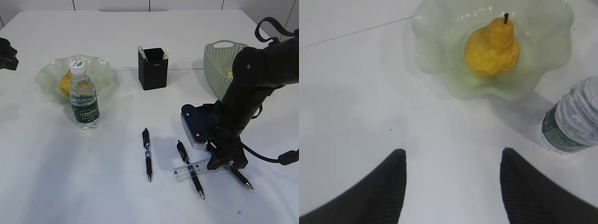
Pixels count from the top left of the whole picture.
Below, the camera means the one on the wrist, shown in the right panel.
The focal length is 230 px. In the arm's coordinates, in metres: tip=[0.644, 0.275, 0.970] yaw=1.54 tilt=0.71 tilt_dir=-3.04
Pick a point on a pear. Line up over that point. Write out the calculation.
Pear: at (491, 47)
Where the gripper would land: (467, 177)
Offset right in the picture ≈ 0.035 m
Offset up in the picture ≈ 0.153 m
Picture right, in the arm's axes = (cos(yaw), sin(yaw)) = (cos(1.54), sin(1.54)) = (0.031, 1.000)
Picture up, in the arm's axes = (-sin(yaw), cos(yaw)) = (-1.000, 0.031)
Move = offset right × picture right + offset up × picture up = 0.035 × (0.031, 1.000) + 0.153 × (-1.000, 0.031) = (-0.152, 0.040) m
New position = tip + move = (0.644, 0.275) + (-0.152, 0.040) = (0.492, 0.315) m
Distance to move = √((-0.152)² + 0.040²) = 0.157 m
Lined up already (within 0.02 m)? 0.157 ≥ 0.02, so no
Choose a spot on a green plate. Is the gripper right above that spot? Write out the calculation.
Green plate: at (435, 55)
Where the gripper would land: (467, 177)
Offset right in the picture ≈ -0.043 m
Offset up in the picture ≈ 0.173 m
Picture right, in the arm's axes = (cos(yaw), sin(yaw)) = (cos(1.54), sin(1.54)) = (0.031, 1.000)
Picture up, in the arm's axes = (-sin(yaw), cos(yaw)) = (-1.000, 0.031)
Move = offset right × picture right + offset up × picture up = -0.043 × (0.031, 1.000) + 0.173 × (-1.000, 0.031) = (-0.174, -0.038) m
New position = tip + move = (0.644, 0.275) + (-0.174, -0.038) = (0.470, 0.237) m
Distance to move = √((-0.174)² + (-0.038)²) = 0.178 m
Lined up (within 0.02 m)? 0.178 ≥ 0.02, so no
